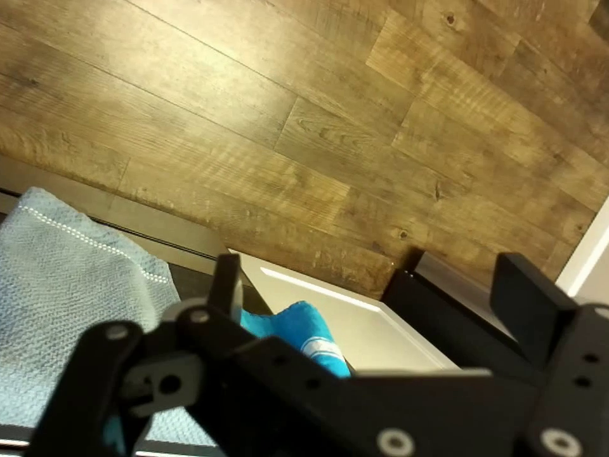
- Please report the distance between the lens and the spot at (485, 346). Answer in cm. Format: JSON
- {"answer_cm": 125.5}
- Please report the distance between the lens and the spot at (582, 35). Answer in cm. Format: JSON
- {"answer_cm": 154.4}
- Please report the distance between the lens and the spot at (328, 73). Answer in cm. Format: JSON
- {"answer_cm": 126.0}
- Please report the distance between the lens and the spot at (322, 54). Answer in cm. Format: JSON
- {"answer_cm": 123.6}
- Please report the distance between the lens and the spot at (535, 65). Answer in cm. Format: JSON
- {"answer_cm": 151.4}
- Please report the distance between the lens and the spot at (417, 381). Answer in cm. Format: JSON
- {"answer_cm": 9.6}
